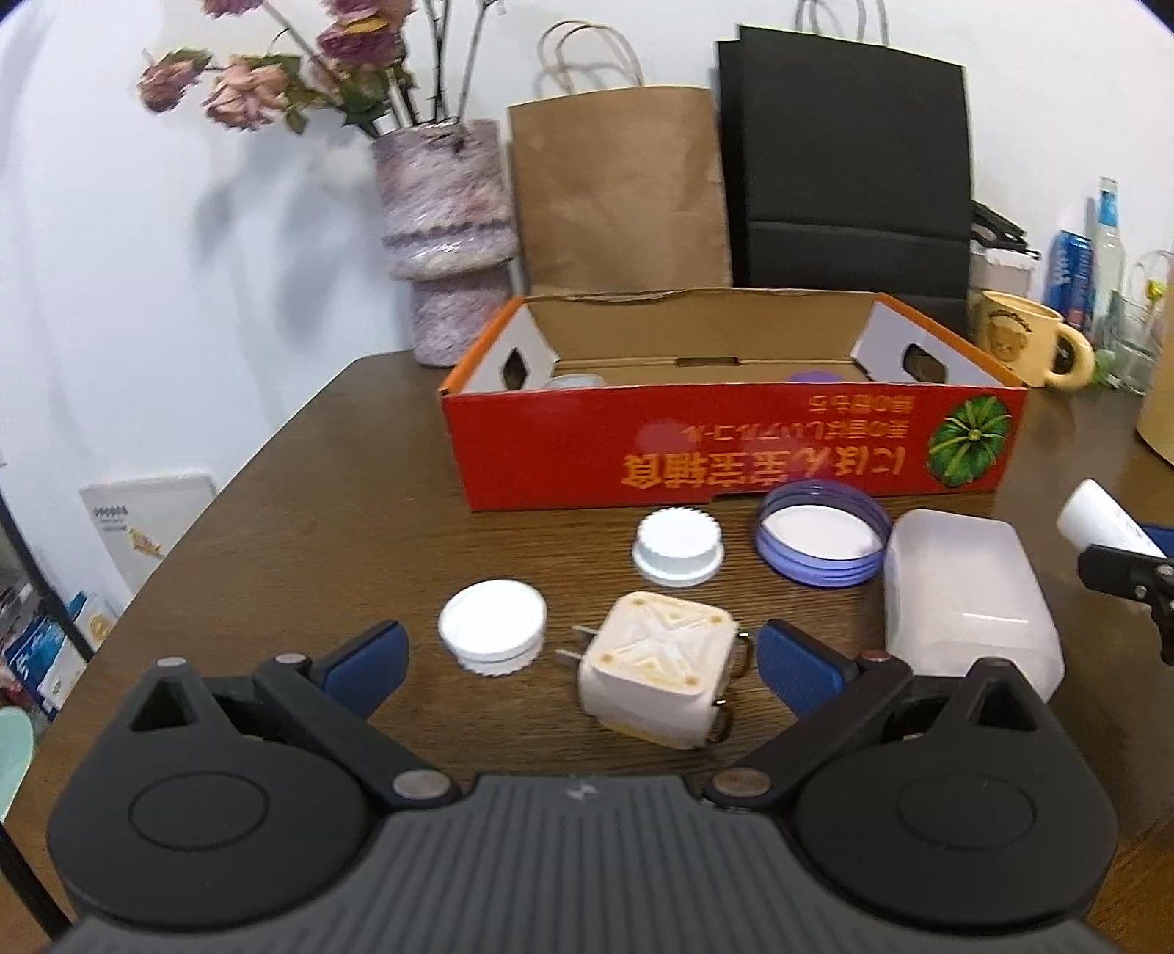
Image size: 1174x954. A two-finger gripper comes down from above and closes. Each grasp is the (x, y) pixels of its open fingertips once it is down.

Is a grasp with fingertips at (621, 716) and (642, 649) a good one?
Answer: No

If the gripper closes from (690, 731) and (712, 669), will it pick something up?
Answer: No

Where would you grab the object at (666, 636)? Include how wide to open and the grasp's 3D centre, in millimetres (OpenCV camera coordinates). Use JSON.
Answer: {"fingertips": [[578, 663], [754, 711]], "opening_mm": 66, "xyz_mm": [28, 69, 181]}

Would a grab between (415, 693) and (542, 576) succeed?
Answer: Yes

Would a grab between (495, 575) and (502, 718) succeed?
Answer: Yes

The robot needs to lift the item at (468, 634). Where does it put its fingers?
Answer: [[423, 657], [572, 618]]

